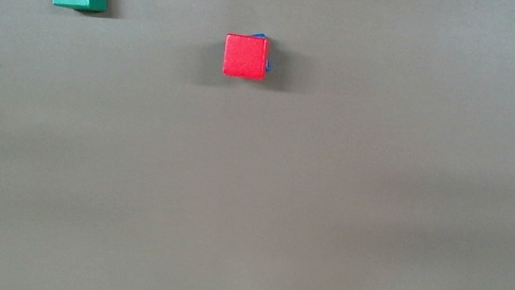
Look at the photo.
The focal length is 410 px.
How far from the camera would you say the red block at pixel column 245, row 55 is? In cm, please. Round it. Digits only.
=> 49
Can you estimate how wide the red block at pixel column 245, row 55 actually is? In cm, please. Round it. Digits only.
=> 5
